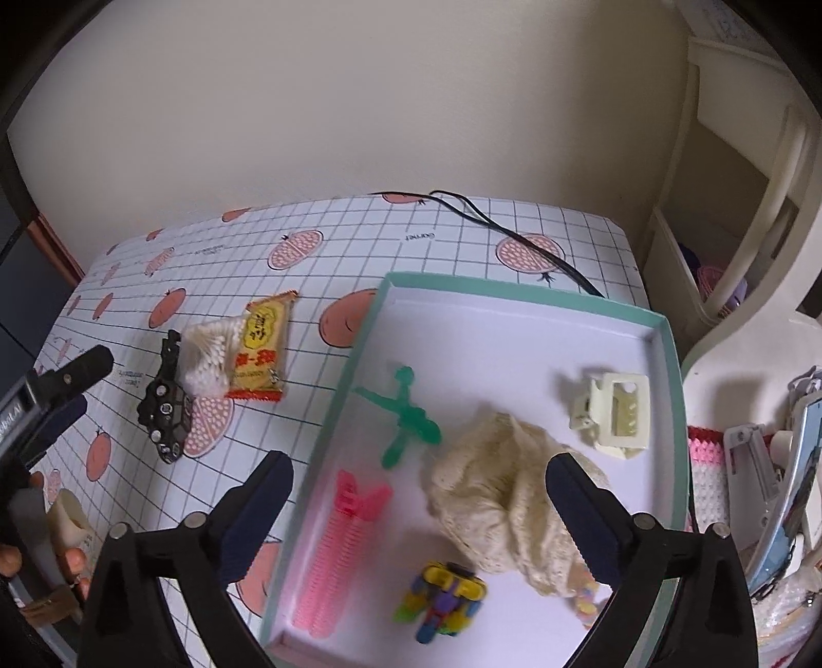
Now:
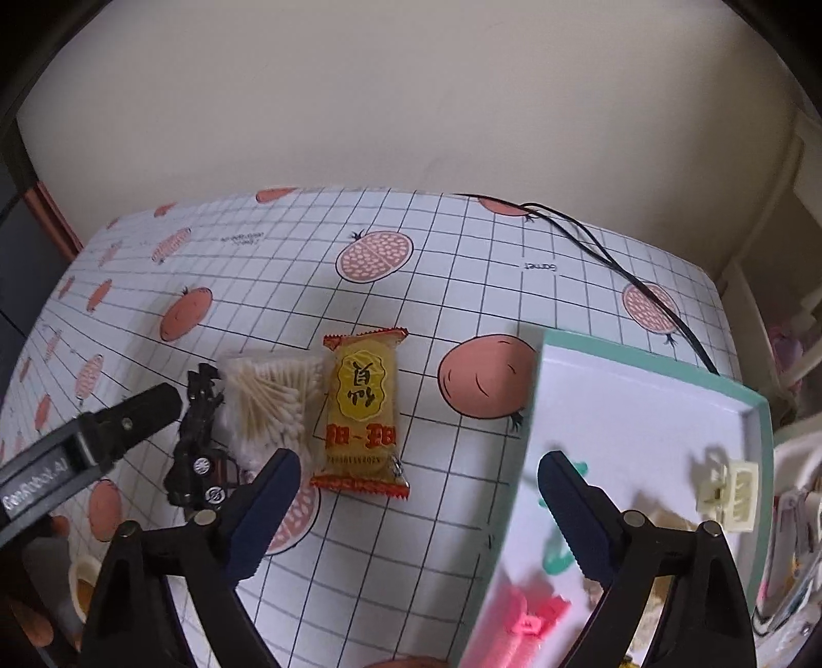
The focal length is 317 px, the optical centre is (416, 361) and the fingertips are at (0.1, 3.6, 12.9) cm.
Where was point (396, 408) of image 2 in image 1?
[281, 341]
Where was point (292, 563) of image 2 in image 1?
[211, 461]
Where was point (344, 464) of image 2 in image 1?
[242, 379]
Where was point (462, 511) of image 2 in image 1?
[320, 413]
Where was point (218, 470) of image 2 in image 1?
[170, 393]
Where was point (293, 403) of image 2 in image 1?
[219, 345]
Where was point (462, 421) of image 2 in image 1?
[331, 350]
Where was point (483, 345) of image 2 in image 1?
[355, 298]
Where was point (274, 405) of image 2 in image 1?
[208, 347]
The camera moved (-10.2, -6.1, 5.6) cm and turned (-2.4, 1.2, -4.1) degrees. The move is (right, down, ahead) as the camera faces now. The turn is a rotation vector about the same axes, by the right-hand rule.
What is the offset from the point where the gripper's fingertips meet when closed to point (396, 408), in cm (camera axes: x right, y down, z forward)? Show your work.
Same point in image 1: (281, 341)
Lens distortion: too large to triangulate
Estimated depth ≈ 17.8 cm
Right of the camera = (x - centre x) × depth / focal length = (396 - 416) × 17.8 / 317 = -1.1 cm
Down from the camera = (y - centre y) × depth / focal length = (408 - 361) × 17.8 / 317 = 2.6 cm
From the fingertips = (right, down, depth) - fingertips = (-1.1, 2.6, 17.8) - (0.1, 3.6, 12.9) = (-1.2, -1.0, 4.9) cm
Would the fingertips close on that exact spot? no
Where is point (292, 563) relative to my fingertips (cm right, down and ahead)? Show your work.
Same point in image 1: (211, 461)
Lens distortion: too large to triangulate
Estimated depth ≈ 15.1 cm
Right of the camera ≈ -7.4 cm
Down from the camera ≈ 12.1 cm
From the fingertips = (right, down, depth) - fingertips = (-7.4, 12.1, 15.1) - (0.1, 3.6, 12.9) = (-7.5, 8.5, 2.2) cm
Would the fingertips close on that exact spot? no
